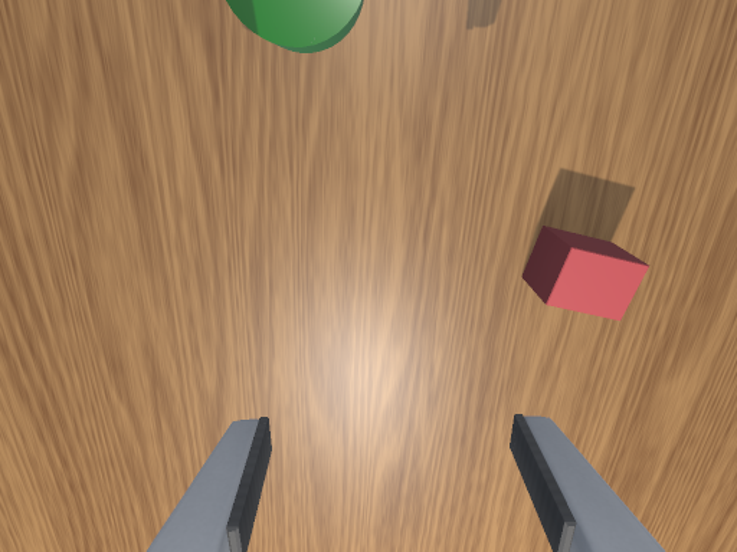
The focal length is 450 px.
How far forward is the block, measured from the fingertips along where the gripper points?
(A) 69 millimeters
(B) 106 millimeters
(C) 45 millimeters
A
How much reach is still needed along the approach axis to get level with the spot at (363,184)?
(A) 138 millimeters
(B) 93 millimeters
B
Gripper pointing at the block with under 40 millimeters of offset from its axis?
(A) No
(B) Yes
A
